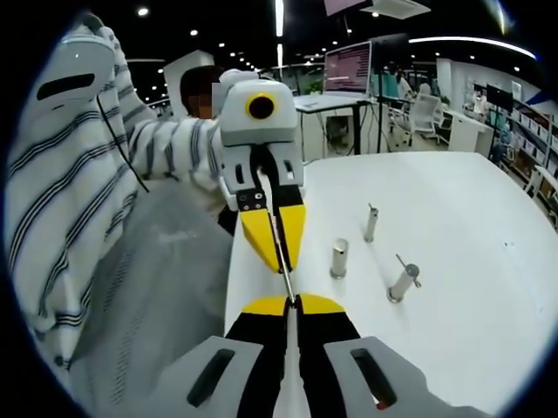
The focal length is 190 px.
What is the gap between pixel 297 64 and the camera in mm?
4137

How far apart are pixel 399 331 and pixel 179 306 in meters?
0.292

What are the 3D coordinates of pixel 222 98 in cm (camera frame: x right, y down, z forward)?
(-6.5, -11.4, 15.0)

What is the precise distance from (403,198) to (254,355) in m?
0.422

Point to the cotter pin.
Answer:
(286, 275)

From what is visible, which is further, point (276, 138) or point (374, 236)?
point (374, 236)

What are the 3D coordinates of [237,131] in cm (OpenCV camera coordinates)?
(-4.8, -7.7, 15.9)

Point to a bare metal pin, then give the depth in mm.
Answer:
(338, 259), 220 mm

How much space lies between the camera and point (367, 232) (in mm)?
280

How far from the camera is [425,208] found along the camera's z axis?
325 millimetres

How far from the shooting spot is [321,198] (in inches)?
15.87

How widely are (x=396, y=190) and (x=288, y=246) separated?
0.373 meters

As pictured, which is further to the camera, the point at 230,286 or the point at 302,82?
the point at 302,82

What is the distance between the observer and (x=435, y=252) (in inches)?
9.42

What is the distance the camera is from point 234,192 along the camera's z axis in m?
0.146

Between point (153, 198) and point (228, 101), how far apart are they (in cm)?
18.8

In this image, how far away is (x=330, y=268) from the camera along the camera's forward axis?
10.34 inches

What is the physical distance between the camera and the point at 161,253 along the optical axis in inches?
8.32

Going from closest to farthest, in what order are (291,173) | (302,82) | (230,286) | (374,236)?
(291,173), (230,286), (374,236), (302,82)
